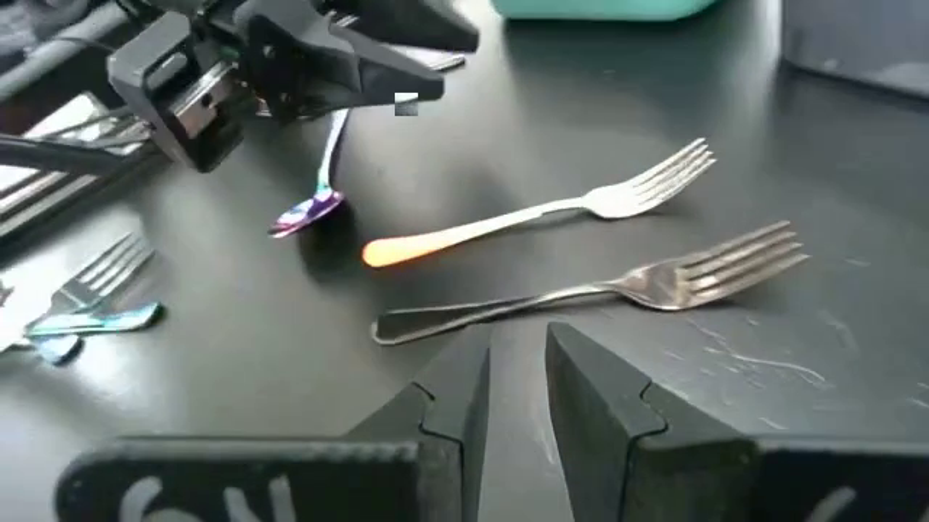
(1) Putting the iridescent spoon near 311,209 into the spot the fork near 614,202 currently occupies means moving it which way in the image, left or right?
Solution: right
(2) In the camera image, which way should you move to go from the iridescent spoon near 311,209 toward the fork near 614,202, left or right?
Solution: right
